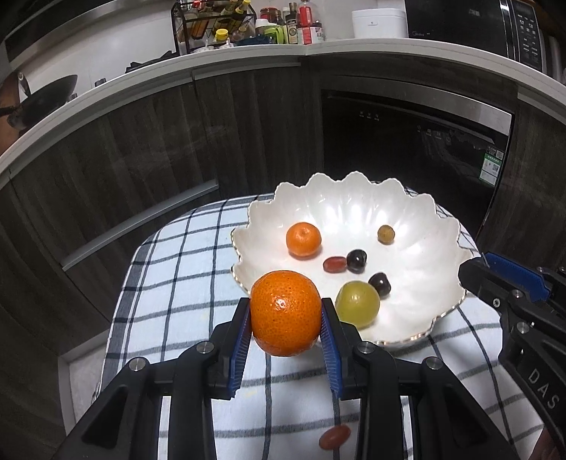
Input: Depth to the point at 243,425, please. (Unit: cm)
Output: 15.4 cm
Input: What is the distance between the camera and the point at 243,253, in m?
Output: 0.265 m
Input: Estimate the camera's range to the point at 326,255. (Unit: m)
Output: 0.311 m
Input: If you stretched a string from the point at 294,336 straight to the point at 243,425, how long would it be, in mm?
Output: 150 mm
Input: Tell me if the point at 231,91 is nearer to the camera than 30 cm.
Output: no
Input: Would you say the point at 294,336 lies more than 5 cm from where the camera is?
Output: yes
